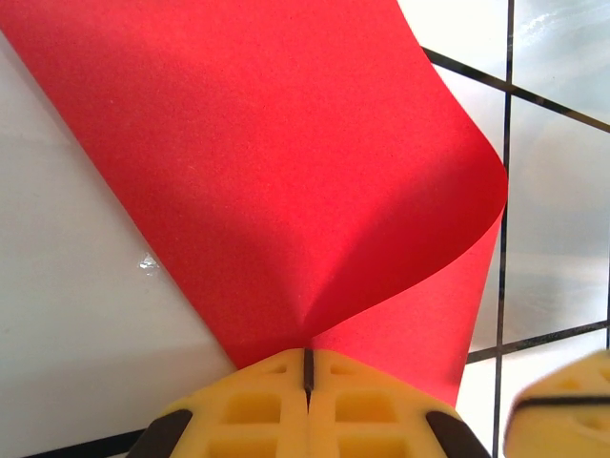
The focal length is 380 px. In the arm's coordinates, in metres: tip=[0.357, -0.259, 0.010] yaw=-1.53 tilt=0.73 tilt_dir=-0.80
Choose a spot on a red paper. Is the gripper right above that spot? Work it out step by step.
Red paper: pixel (282, 143)
Where the gripper would land: (307, 367)
Error right in the image ≈ -0.008 m
Error up in the image ≈ 0.055 m
Image right, in the arm's axes = (cos(yaw), sin(yaw)) = (cos(-1.53), sin(-1.53)) = (0.041, -0.999)
Image up, in the arm's axes = (-sin(yaw), cos(yaw)) = (0.999, 0.041)
Move = error right · image right + error up · image up = -0.008 · (0.041, -0.999) + 0.055 · (0.999, 0.041) = (0.055, 0.010) m
New position = tip + move = (0.357, -0.259) + (0.055, 0.010) = (0.412, -0.249) m
Distance to move = √(0.055² + 0.010²) = 0.056 m
Lined up (within 0.02 m)? 0.056 ≥ 0.02, so no
